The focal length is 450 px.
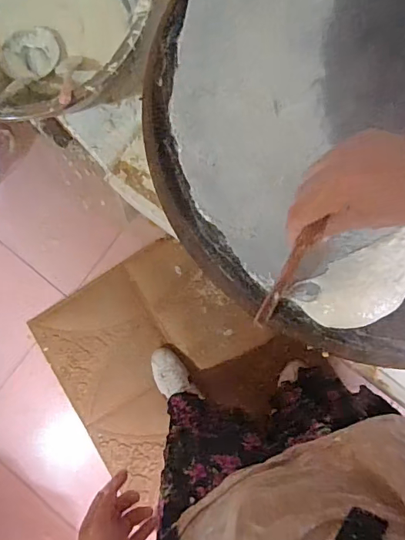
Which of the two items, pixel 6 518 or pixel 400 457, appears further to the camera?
pixel 6 518

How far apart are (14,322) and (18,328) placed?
23mm

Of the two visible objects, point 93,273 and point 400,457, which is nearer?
point 400,457

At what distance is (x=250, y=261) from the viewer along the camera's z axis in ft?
1.517

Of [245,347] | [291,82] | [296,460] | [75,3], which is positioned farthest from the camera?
[245,347]

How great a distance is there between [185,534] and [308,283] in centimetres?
34.7

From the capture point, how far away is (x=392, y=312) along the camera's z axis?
441mm

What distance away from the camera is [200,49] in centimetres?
47.5

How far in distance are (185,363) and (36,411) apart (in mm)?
518

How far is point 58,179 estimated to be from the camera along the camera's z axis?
1.373 m

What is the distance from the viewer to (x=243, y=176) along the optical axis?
0.466 metres

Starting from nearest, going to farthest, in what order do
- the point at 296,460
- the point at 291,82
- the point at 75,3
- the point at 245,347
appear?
the point at 291,82 → the point at 296,460 → the point at 75,3 → the point at 245,347

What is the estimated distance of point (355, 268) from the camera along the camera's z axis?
0.433 m

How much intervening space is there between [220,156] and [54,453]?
4.164 ft

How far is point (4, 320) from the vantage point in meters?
1.392

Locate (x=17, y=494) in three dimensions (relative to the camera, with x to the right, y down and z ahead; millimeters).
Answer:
(-547, 660, 1327)

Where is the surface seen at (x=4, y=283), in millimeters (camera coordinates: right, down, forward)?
(-626, 40, 1396)

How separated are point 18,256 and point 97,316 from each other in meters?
0.325

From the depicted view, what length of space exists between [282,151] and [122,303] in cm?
95.6

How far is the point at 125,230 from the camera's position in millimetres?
1334

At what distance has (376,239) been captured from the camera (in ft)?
1.448

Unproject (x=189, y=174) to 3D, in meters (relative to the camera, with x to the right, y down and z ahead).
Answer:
(-0.014, -0.103, 0.473)
